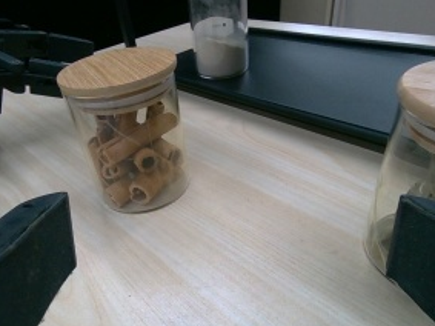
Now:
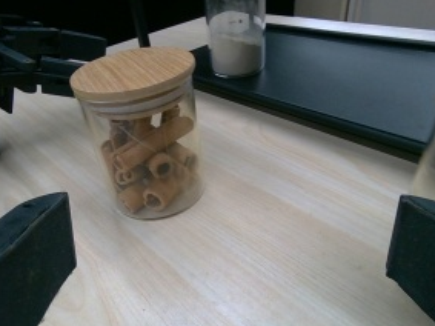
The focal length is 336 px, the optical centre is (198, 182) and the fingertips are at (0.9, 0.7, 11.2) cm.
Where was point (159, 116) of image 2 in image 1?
[143, 111]
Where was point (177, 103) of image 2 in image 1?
[160, 99]
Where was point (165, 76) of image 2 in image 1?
[147, 72]
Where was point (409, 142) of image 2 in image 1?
[383, 136]
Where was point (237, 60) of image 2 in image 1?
[221, 62]
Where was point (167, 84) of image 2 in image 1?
[150, 80]
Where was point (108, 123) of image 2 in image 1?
[94, 119]
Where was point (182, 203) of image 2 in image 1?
[167, 197]
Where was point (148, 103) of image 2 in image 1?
[131, 99]
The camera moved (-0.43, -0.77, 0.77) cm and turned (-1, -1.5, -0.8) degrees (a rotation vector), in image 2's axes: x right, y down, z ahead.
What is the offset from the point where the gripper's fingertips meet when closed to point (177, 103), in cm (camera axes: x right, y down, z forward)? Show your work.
Match in image 1: (160, 99)
Lens distortion: small
With the camera's turn undone = (160, 99) rotated by (1, 1.5, 0.8) degrees = (170, 93)
Disparity in y = 93 − 103 = -10 px
Pixels from centre = 93 − 182 = -89 px
Depth = (focal length × move down − pixels from centre × move ahead) ÷ disparity = (336 × (-0.77) − (-89) × 0.77) ÷ (-10) = (-258.72 − (-68.53)) ÷ (-10) = -190.19 ÷ (-10) = 19.0 cm
Right of the camera = (x − centre x) × depth ÷ focal length = (177 − 198) × 19.0 ÷ 336 = -1.2 cm
Down from the camera = (y − centre y) × depth ÷ focal length = (103 − 182) × 19.0 ÷ 336 = -4.5 cm
Offset = (right, down, depth) − fingertips = (-1.2, -4.5, 19.0) − (0.9, 0.7, 11.2) = (-2.1, -5.2, 7.8) cm
Between the fingers? no
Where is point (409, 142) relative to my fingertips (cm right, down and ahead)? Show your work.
Match in image 1: (383, 136)
Lens distortion: small
With the camera's turn undone = (383, 136) rotated by (1, 1.5, 0.8) degrees = (396, 132)
Disparity in x = 396 − 409 = -13 px
Pixels from centre = 396 − 198 = 198 px
Depth = (focal length × move right − pixels from centre × move ahead) ÷ disparity = (336 × (-0.43) − 198 × 0.77) ÷ (-13) = (-144.48 − 152.46) ÷ (-13) = -296.94 ÷ (-13) = 22.8 cm
Right of the camera ≈ 14.5 cm
Down from the camera ≈ -2.7 cm
Offset = (right, down, depth) − fingertips = (14.5, -2.7, 22.8) − (0.9, 0.7, 11.2) = (13.6, -3.4, 11.6) cm
Between the fingers? no
